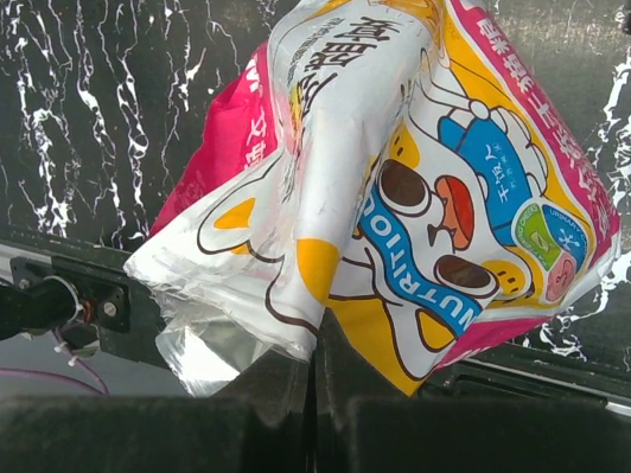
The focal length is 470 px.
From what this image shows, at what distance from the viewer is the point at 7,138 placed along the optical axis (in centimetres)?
58.0

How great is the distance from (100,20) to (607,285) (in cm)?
54.2

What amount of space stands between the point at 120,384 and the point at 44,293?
0.17 metres

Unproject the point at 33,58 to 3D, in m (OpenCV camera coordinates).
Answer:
(-0.316, -0.199, 0.528)

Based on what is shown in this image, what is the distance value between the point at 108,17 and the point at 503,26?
378mm

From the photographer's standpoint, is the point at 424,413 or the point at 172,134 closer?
the point at 424,413

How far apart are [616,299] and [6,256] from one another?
741 mm

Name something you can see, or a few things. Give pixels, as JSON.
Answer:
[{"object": "bag", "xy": [413, 181]}]

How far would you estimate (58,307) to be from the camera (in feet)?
1.88

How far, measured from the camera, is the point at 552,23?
345mm

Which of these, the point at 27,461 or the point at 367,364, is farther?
the point at 367,364

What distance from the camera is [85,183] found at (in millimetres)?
555

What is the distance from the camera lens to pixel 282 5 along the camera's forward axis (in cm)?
41.2

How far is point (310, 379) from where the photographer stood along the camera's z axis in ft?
0.29

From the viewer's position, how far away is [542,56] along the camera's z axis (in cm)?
35.4

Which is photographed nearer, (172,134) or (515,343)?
(515,343)

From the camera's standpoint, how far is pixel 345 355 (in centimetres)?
10.1

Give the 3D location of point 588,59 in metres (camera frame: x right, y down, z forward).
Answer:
(0.201, -0.130, 0.343)
